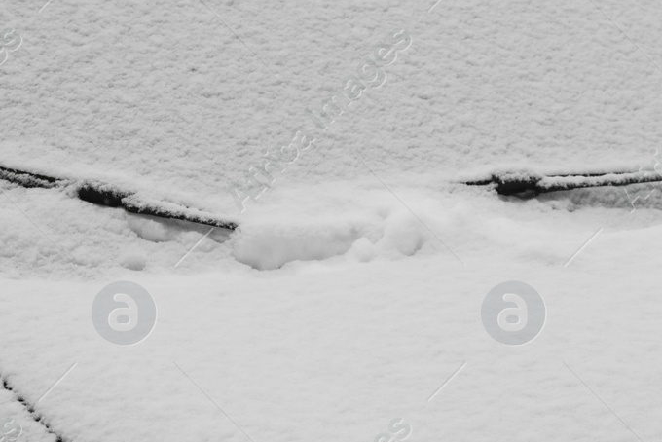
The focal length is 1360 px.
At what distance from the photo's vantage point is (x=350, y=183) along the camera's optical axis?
1994 millimetres

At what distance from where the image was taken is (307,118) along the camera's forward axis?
6.68 ft

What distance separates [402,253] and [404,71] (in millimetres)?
402

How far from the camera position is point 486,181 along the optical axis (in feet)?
6.83

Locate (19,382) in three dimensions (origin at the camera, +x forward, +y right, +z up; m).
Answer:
(1.46, -0.33, -0.17)

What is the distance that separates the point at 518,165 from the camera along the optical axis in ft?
6.96

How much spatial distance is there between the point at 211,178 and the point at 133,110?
15 cm

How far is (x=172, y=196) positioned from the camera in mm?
1888

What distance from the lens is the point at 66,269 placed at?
1.78 m

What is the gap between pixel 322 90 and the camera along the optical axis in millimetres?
2075

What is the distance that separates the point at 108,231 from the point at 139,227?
45 millimetres

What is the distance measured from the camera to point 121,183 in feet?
6.17

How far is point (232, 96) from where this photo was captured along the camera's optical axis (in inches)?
79.5

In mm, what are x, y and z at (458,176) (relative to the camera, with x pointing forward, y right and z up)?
(2061, 193, 68)

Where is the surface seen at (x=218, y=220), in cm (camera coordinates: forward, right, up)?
(188, -16, 0)
